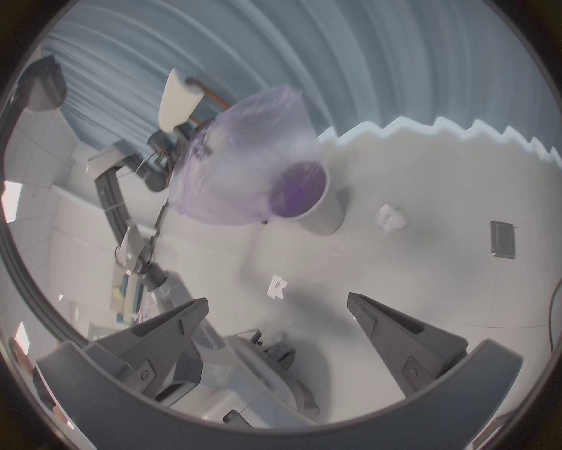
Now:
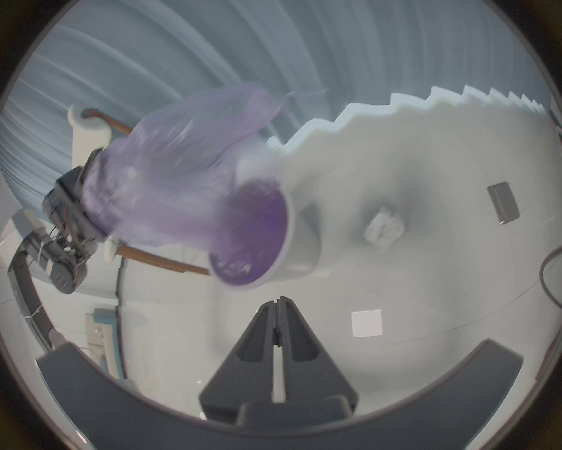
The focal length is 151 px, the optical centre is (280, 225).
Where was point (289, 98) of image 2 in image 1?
[349, 101]
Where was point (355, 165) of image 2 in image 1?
[388, 168]
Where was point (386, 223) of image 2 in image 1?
[391, 214]
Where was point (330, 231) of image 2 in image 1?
[353, 210]
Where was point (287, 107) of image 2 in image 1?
[346, 108]
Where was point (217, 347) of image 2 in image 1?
[243, 276]
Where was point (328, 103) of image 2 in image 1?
[379, 112]
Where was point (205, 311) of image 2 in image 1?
[243, 248]
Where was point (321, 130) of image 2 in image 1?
[370, 133]
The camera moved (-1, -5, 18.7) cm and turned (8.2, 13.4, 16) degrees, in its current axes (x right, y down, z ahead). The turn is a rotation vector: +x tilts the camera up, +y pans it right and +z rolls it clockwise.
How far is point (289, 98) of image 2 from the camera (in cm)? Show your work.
Same point in image 1: (349, 101)
Lens distortion: too large to triangulate
Estimated depth ≈ 46.6 cm
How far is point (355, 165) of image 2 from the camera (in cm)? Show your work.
Same point in image 1: (388, 168)
Lens distortion: too large to triangulate
Estimated depth ≈ 44.9 cm
